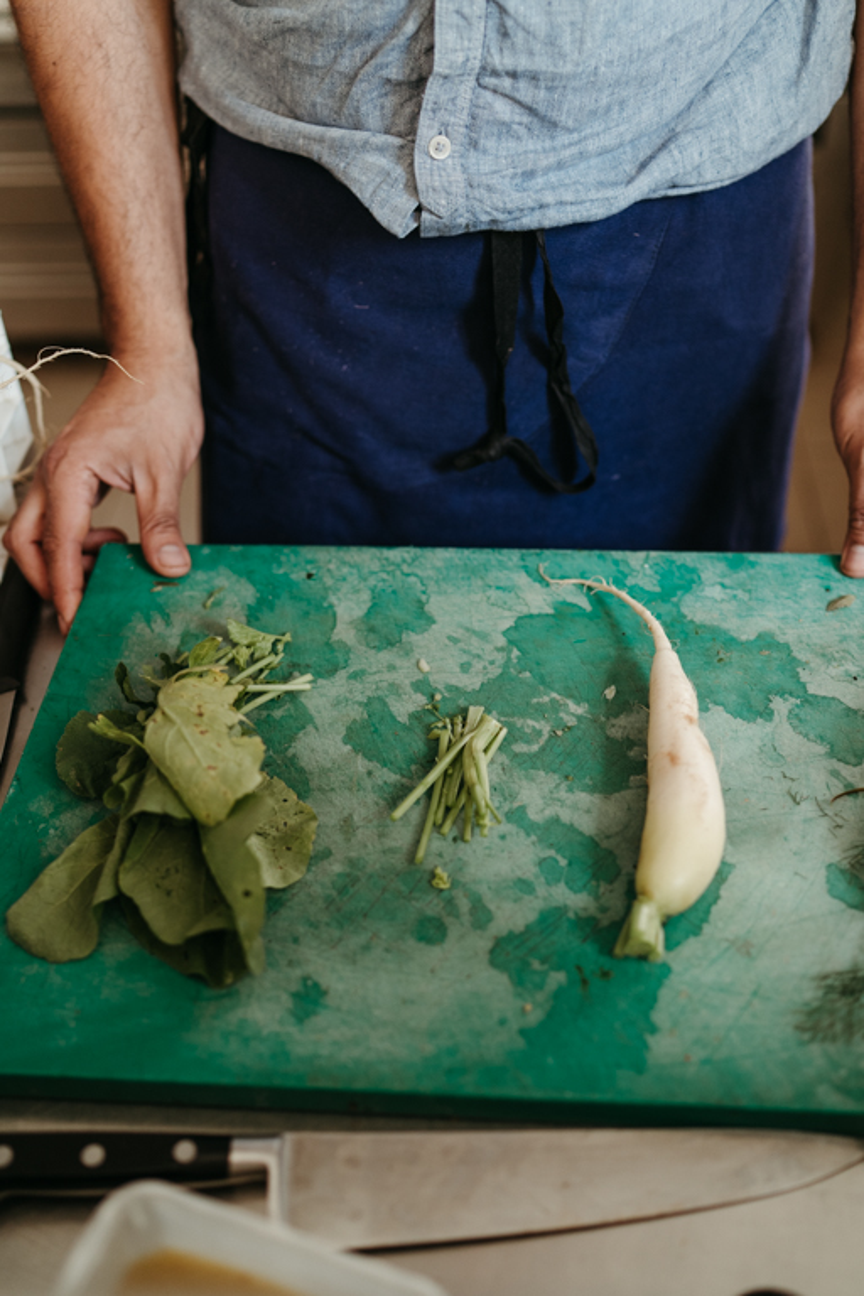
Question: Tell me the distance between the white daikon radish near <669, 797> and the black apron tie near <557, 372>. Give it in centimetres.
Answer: 31.5

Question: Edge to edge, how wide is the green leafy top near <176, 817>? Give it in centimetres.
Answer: 15.0

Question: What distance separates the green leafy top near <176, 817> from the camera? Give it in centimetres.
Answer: 51.6

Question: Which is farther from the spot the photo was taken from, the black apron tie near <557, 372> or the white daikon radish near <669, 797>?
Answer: black apron tie

